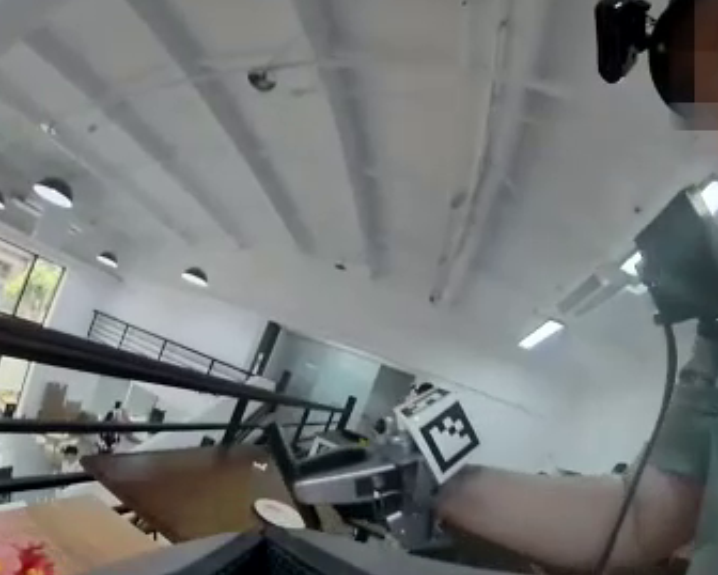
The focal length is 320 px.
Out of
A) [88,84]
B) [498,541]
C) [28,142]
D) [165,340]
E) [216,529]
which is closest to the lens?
[498,541]

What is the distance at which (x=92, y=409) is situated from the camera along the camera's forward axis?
18.177 feet

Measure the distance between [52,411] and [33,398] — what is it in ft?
1.855

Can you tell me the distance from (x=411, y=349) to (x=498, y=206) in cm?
309.0

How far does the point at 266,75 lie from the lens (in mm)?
1961

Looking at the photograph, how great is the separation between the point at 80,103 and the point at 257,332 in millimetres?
4803

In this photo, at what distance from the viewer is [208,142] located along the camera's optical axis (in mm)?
3924

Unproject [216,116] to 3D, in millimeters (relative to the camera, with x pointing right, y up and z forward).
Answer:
(-1445, 1996, 3326)

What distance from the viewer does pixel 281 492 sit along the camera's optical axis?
91.2 centimetres

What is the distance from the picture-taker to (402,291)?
6.104 metres

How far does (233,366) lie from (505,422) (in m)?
5.014

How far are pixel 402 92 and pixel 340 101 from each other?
55.0 cm

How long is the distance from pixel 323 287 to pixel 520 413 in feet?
13.555

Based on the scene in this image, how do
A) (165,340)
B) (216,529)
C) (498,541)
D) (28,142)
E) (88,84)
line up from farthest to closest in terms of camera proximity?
(165,340) > (28,142) > (88,84) > (216,529) > (498,541)

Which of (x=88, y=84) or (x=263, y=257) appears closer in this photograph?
(x=88, y=84)

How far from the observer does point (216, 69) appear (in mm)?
2865

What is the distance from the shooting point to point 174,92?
3150mm

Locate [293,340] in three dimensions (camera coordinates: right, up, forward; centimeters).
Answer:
(-131.3, -108.6, 655.6)

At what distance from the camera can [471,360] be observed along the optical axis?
563.2 cm

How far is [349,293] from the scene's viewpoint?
6210mm

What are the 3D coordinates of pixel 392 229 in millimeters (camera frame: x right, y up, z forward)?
(472, 811, 4797)

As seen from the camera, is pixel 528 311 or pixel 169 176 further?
pixel 528 311

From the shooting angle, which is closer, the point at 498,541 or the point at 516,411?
the point at 498,541
